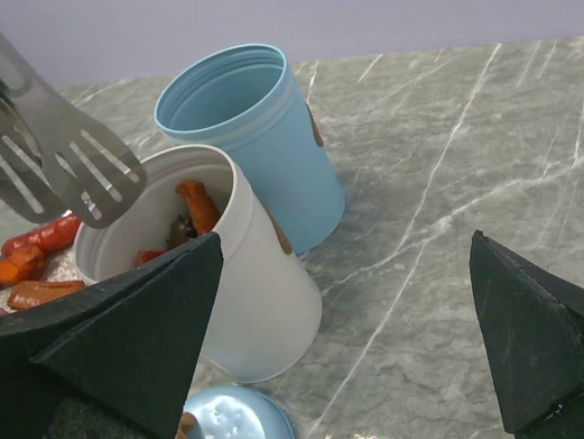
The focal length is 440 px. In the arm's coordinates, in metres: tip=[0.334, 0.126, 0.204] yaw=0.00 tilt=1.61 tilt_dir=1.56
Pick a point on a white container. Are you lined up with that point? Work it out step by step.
White container: pixel (266, 316)
Going straight down, the gripper lands at: (430, 412)
Offset right in the image ~ -0.095 m
Offset up in the image ~ 0.047 m
Image right, in the arm's axes = (cos(yaw), sin(yaw)) = (cos(0.00), sin(0.00)) = (1.000, 0.000)
Image up, in the arm's axes = (-sin(yaw), cos(yaw)) = (0.000, 1.000)
Move = offset right * image right + offset up * image up = -0.095 * (1.000, 0.000) + 0.047 * (0.000, 1.000) = (-0.095, 0.047) m
Goal = tip + move = (0.334, 0.126) + (-0.095, 0.047) = (0.239, 0.173) m
Distance to move = sqrt((-0.095)**2 + 0.047**2) = 0.106 m
Lined up (within 0.02 m)? 0.106 >= 0.02, so no
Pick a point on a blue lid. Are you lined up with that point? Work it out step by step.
Blue lid: pixel (243, 426)
Going straight down, the gripper lands at: (430, 412)
Offset right in the image ~ -0.121 m
Offset up in the image ~ -0.009 m
Image right, in the arm's axes = (cos(yaw), sin(yaw)) = (cos(0.00), sin(0.00)) = (1.000, 0.000)
Image up, in the arm's axes = (-sin(yaw), cos(yaw)) = (0.000, 1.000)
Move = offset right * image right + offset up * image up = -0.121 * (1.000, 0.000) + (-0.009) * (0.000, 1.000) = (-0.121, -0.009) m
Goal = tip + move = (0.334, 0.126) + (-0.121, -0.009) = (0.213, 0.117) m
Distance to move = sqrt((-0.121)**2 + (-0.009)**2) = 0.121 m
Lined up (within 0.02 m)? 0.121 >= 0.02, so no
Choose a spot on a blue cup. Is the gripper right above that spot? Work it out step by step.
Blue cup: pixel (235, 102)
Going straight down, the gripper lands at: (430, 412)
Offset right in the image ~ -0.133 m
Offset up in the image ~ 0.232 m
Image right, in the arm's axes = (cos(yaw), sin(yaw)) = (cos(0.00), sin(0.00)) = (1.000, 0.000)
Image up, in the arm's axes = (-sin(yaw), cos(yaw)) = (0.000, 1.000)
Move = offset right * image right + offset up * image up = -0.133 * (1.000, 0.000) + 0.232 * (0.000, 1.000) = (-0.133, 0.232) m
Goal = tip + move = (0.334, 0.126) + (-0.133, 0.232) = (0.201, 0.358) m
Distance to move = sqrt((-0.133)**2 + 0.232**2) = 0.267 m
Lined up (within 0.02 m)? 0.267 >= 0.02, so no
